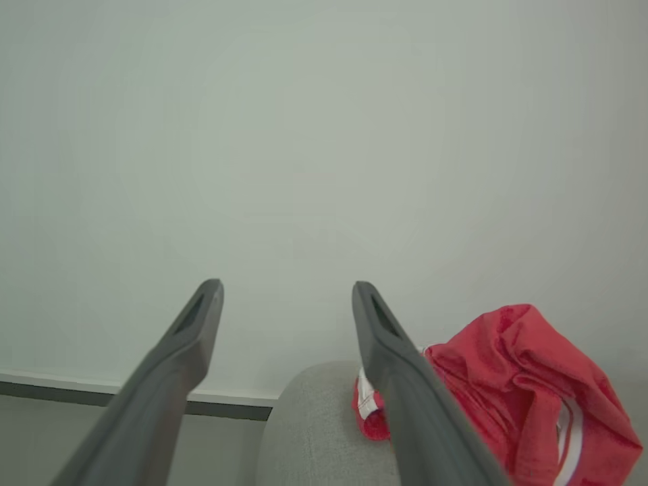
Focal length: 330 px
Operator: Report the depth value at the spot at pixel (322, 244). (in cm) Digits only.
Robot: 67.5
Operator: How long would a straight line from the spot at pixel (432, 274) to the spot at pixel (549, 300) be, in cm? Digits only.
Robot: 28.9
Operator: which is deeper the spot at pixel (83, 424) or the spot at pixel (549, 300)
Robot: spot at pixel (549, 300)
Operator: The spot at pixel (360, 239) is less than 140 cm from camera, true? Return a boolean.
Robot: True
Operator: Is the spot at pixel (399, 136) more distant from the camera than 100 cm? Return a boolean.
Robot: False
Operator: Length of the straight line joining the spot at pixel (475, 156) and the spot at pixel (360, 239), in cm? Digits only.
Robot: 26.5
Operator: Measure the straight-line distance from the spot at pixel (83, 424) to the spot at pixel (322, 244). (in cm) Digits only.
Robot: 64.0
